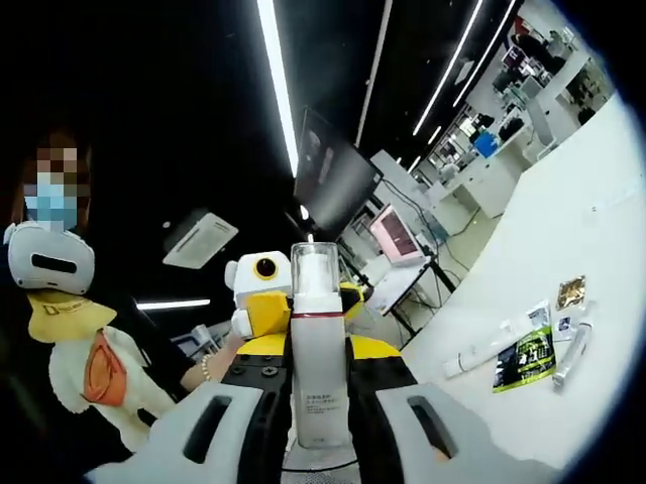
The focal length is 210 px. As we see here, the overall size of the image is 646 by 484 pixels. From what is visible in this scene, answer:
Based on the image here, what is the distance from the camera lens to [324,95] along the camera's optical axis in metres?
2.392

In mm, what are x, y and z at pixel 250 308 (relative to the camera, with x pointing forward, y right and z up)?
(123, -43, -40)

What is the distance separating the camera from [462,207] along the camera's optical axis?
3240 mm

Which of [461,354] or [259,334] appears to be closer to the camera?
[259,334]

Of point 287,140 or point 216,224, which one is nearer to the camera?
point 287,140

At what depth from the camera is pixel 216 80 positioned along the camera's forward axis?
1288 mm

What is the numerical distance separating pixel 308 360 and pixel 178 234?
3.006 m

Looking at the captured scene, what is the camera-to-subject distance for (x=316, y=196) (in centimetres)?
95.3

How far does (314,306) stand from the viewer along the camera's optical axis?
0.105 meters

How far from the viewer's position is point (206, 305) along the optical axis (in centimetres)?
461.0

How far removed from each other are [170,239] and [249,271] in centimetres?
286.6

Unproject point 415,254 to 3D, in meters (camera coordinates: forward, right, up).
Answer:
(0.726, 0.349, -0.044)

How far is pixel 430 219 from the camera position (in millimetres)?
3700

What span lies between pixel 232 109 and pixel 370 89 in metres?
2.112

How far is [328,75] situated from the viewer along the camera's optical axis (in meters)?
2.089

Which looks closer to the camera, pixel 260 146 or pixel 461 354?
pixel 461 354

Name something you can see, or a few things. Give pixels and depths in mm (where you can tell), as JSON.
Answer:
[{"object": "plush toy", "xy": [71, 343]}, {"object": "gold packet", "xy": [571, 290]}, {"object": "green sachet", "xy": [525, 358]}, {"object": "tall white bottle", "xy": [317, 303], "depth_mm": 106}]

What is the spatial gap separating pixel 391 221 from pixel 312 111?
493 millimetres
